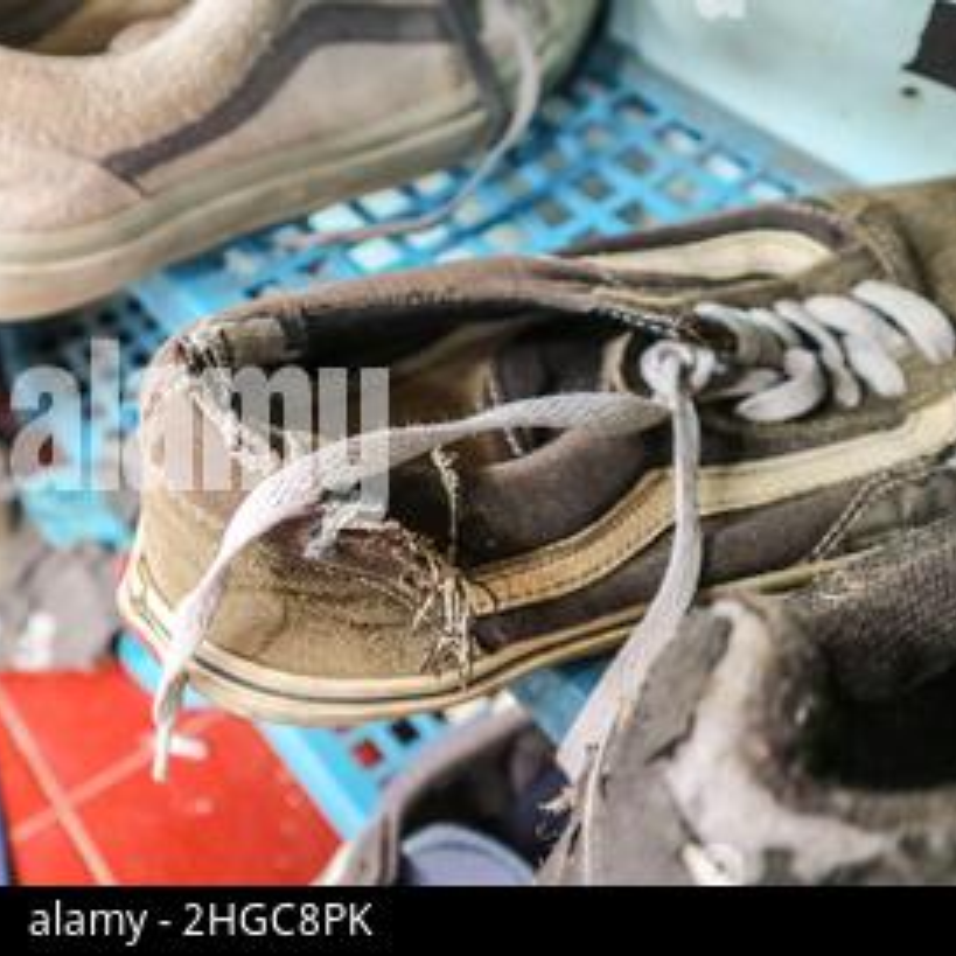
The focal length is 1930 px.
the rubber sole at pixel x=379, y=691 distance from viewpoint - 0.54 metres.
